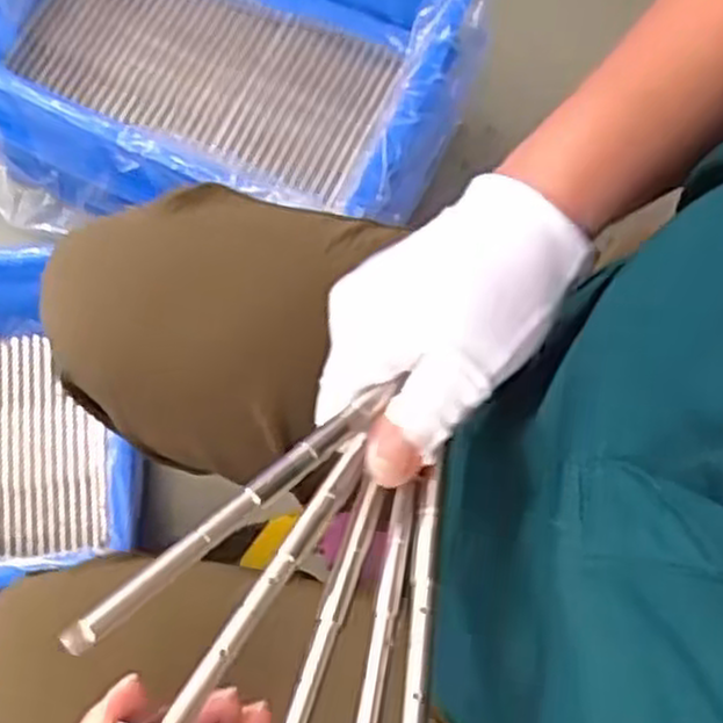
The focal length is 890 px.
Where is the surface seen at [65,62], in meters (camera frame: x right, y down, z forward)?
(-0.275, -0.276, 0.814)

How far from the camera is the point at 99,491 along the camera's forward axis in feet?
2.519

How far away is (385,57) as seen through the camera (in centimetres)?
86.5

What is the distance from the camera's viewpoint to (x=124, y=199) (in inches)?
33.14

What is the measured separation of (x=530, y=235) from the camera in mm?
321

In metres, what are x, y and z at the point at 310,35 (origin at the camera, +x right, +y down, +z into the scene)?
(-0.051, -0.312, 0.864)

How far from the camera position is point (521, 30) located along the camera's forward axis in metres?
1.156

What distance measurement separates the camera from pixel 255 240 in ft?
1.491

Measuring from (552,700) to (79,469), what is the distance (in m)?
0.612

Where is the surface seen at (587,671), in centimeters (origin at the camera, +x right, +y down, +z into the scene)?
(6.2, 8.6, 24.8)

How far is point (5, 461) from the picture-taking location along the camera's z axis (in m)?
0.792

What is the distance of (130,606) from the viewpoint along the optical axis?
0.248 meters

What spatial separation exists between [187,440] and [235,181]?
32.7 cm

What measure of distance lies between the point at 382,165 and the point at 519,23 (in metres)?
0.533

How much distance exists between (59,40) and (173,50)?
106mm

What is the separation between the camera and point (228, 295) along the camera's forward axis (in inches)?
17.39

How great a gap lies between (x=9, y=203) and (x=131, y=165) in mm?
166
